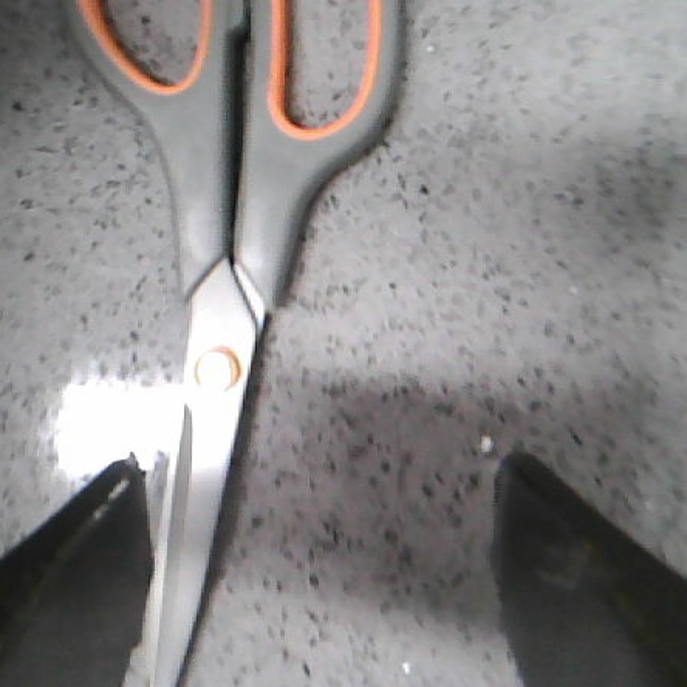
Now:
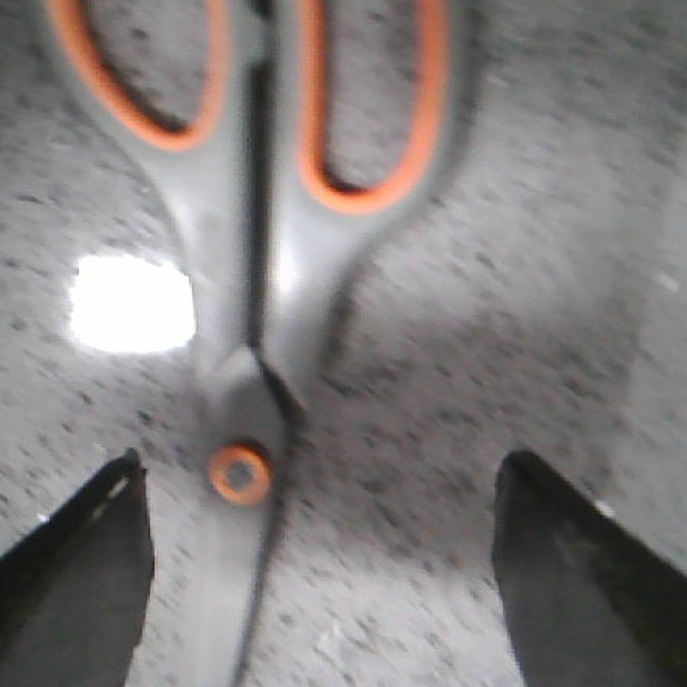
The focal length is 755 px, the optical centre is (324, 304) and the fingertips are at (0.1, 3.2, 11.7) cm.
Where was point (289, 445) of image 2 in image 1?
[259, 354]
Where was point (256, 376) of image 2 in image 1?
[229, 281]
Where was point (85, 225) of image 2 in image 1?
[91, 170]
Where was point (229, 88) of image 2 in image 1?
[214, 45]
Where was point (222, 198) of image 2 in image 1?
[205, 130]
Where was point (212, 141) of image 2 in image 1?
[198, 85]
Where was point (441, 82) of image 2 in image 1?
[382, 34]
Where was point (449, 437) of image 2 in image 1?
[400, 344]
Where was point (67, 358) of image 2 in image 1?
[70, 283]
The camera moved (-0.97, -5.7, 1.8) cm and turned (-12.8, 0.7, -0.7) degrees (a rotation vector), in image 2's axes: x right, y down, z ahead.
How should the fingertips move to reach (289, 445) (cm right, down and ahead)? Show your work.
In image 1: (259, 354)
Lens distortion: small
Corrected for the turn = (259, 354) rotated by (12.8, -0.7, 0.7) degrees = (249, 183)
Shift in y = 183 - 445 = -262 px
Pixels from centre = 183 - 304 = -121 px
Depth = (focal length * move down - pixels from centre * move ahead) / shift = (755 * (-5.7) - (-121) * 1.8) / (-262) = (-4303.5 - (-217.8)) / (-262) = -4085.7 / (-262) = 15.6 cm
Right of the camera = (x - centre x) * depth / focal length = (289 - 324) * 15.6 / 755 = -0.7 cm
Down from the camera = (y - centre y) * depth / focal length = (445 - 304) * 15.6 / 755 = 2.9 cm
Offset = (right, down, depth) - fingertips = (-0.7, 2.9, 15.6) - (0.1, 3.2, 11.7) = (-0.8, -0.3, 3.9) cm
Between the fingers? no
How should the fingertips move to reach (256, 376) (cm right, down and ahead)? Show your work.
In image 1: (229, 281)
Lens distortion: small
Corrected for the turn = (229, 281) rotated by (12.8, -0.7, 0.7) degrees = (218, 107)
Shift in y = 107 - 376 = -269 px
Pixels from centre = 107 - 304 = -197 px
Depth = (focal length * move down - pixels from centre * move ahead) / shift = (755 * (-5.7) - (-197) * 1.8) / (-269) = (-4303.5 - (-354.6)) / (-269) = -3948.9 / (-269) = 14.7 cm
Right of the camera = (x - centre x) * depth / focal length = (256 - 324) * 14.7 / 755 = -1.3 cm
Down from the camera = (y - centre y) * depth / focal length = (376 - 304) * 14.7 / 755 = 1.4 cm
Offset = (right, down, depth) - fingertips = (-1.3, 1.4, 14.7) - (0.1, 3.2, 11.7) = (-1.4, -1.8, 3.0) cm
Between the fingers? no
